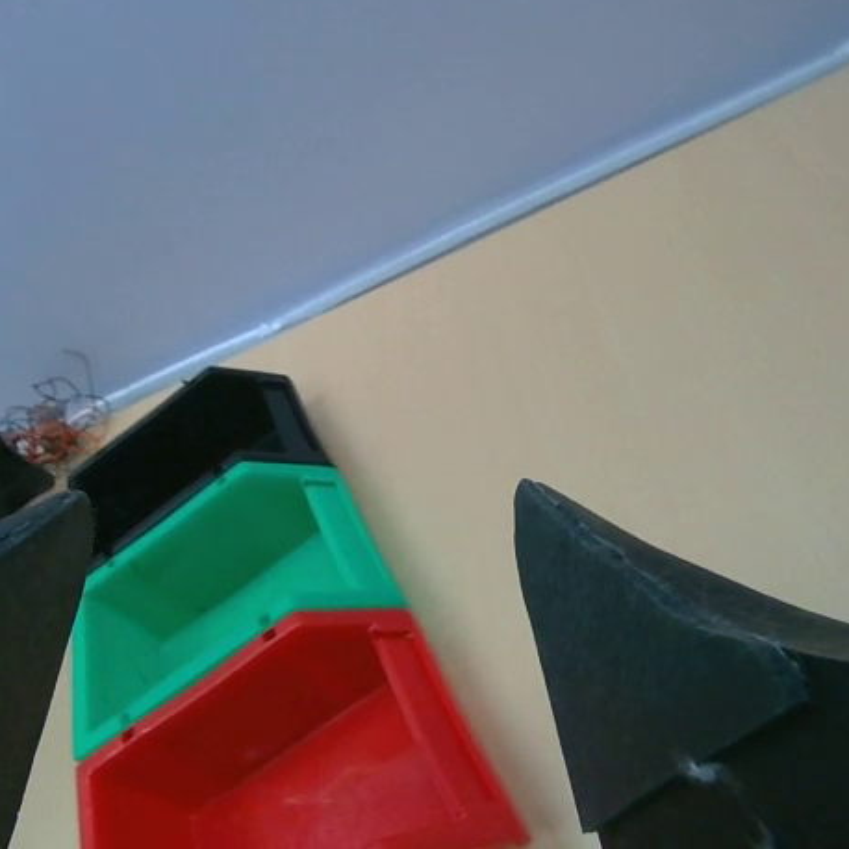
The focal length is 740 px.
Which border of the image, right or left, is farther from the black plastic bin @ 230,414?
Right

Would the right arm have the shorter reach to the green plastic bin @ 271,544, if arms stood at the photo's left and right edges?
No

